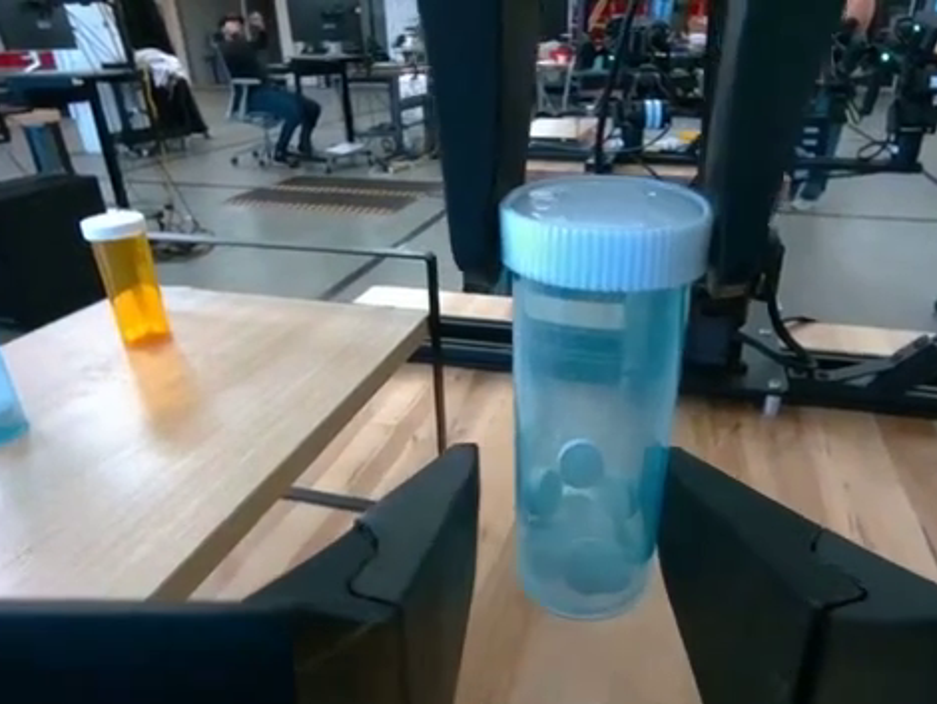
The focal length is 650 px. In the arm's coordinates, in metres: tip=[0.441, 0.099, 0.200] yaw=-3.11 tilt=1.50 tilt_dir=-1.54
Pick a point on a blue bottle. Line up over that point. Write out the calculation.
Blue bottle: pixel (607, 236)
Going straight down, the gripper lands at: (576, 477)
Offset right in the image: about 0.001 m
Offset up in the image: about -0.017 m (as if seen from straight overhead; perspective puts the point's pixel above the landing spot)
Image right, in the arm's axes = (cos(yaw), sin(yaw)) = (cos(-3.11), sin(-3.11)) = (-1.000, -0.032)
Image up, in the arm's axes = (-sin(yaw), cos(yaw)) = (0.032, -1.000)
Move = offset right * image right + offset up * image up = 0.001 * (-1.000, -0.032) + (-0.017) * (0.032, -1.000) = (-0.002, 0.017) m
Goal = tip + move = (0.441, 0.099) + (-0.002, 0.017) = (0.439, 0.116) m
Length of the move = sqrt((-0.002)^2 + 0.017^2) = 0.017 m
Lined up already (within 0.02 m)? 0.017 < 0.02, so yes
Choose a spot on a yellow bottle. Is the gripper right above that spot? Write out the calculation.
Yellow bottle: pixel (116, 236)
Going straight down, the gripper lands at: (576, 477)
Offset right in the image: about -0.196 m
Offset up in the image: about 0.201 m
Image right, in the arm's axes = (cos(yaw), sin(yaw)) = (cos(-3.11), sin(-3.11)) = (-1.000, -0.032)
Image up, in the arm's axes = (-sin(yaw), cos(yaw)) = (0.032, -1.000)
Move = offset right * image right + offset up * image up = -0.196 * (-1.000, -0.032) + 0.201 * (0.032, -1.000) = (0.202, -0.195) m
Goal = tip + move = (0.441, 0.099) + (0.202, -0.195) = (0.643, -0.096) m
Length of the move = sqrt(0.202^2 + (-0.195)^2) = 0.281 m
Lined up (within 0.02 m)? 0.281 >= 0.02, so no
